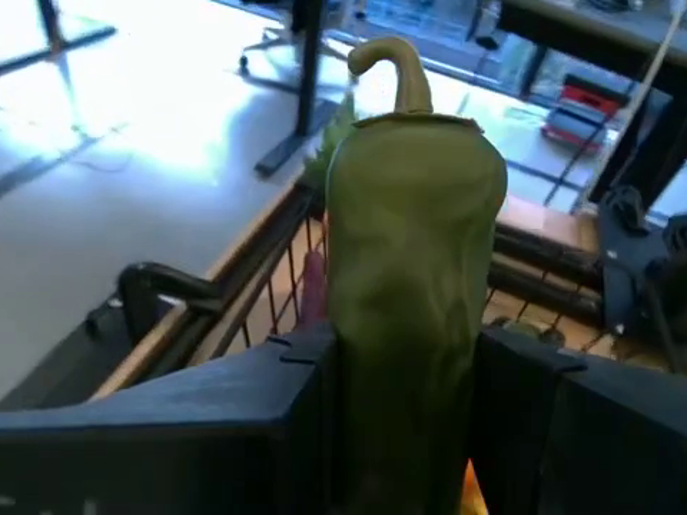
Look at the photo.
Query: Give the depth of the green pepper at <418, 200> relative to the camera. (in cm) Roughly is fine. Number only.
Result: 9
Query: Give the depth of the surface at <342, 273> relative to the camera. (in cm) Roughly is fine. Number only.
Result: 9
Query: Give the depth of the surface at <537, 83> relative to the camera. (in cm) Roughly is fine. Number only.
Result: 269
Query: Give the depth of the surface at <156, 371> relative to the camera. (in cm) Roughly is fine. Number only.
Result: 31
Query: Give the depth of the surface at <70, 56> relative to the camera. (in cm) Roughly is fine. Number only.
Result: 229
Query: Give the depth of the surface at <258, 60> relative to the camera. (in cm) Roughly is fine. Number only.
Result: 257
